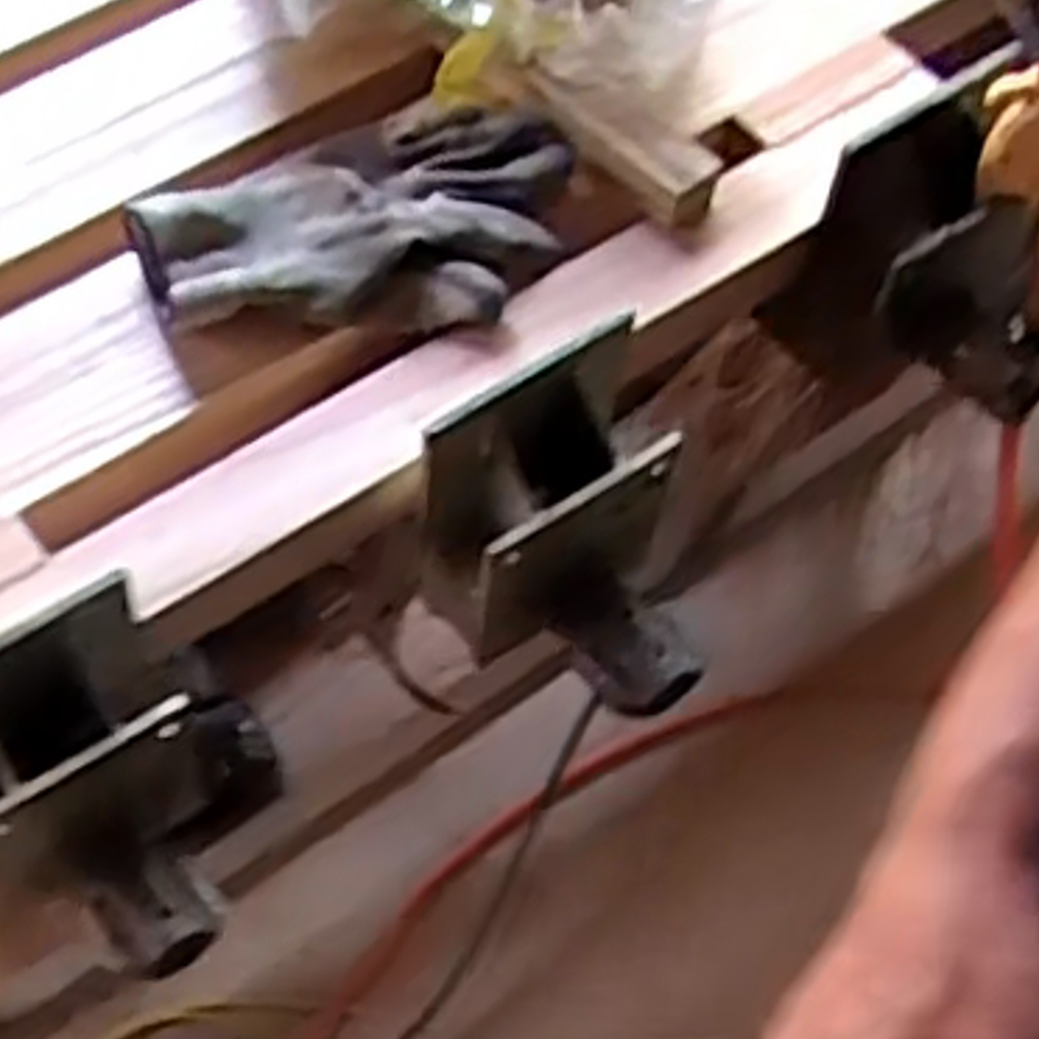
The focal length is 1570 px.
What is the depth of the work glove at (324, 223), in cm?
72.1
